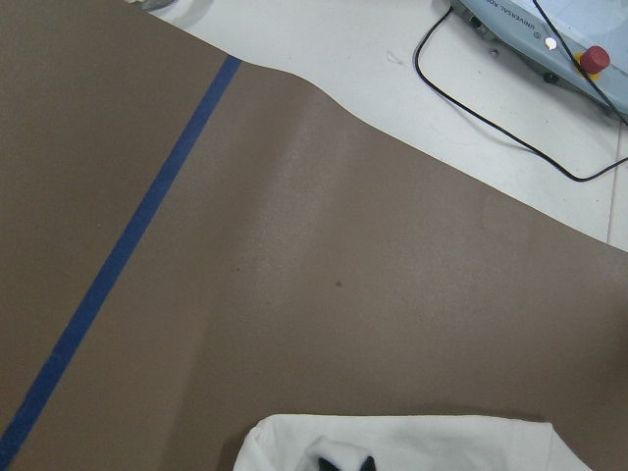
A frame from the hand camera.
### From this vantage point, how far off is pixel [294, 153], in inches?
approx. 11.7 in

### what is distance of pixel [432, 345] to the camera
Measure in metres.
approx. 0.283 m

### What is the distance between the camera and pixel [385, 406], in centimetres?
approx. 26.3 cm

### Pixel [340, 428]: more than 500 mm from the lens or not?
no

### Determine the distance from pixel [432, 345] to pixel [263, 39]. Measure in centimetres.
approx. 33.0 cm

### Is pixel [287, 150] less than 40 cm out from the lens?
yes

